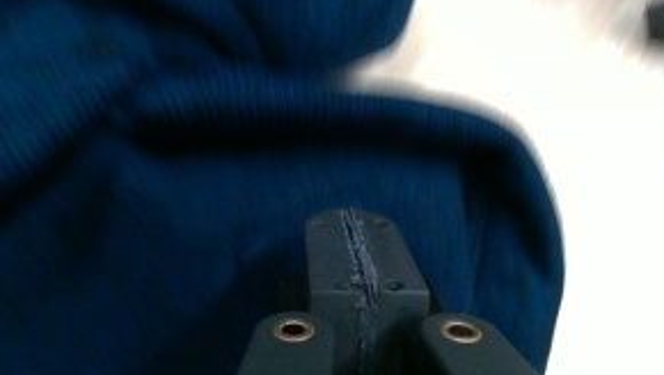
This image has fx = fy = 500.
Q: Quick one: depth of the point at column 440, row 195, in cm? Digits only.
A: 17.2
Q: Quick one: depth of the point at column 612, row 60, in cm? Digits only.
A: 24.0
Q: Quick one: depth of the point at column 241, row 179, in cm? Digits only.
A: 16.3
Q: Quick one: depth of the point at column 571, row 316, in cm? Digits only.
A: 16.6
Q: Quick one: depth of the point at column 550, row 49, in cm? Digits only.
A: 23.6
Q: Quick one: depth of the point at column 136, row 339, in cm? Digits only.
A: 12.4
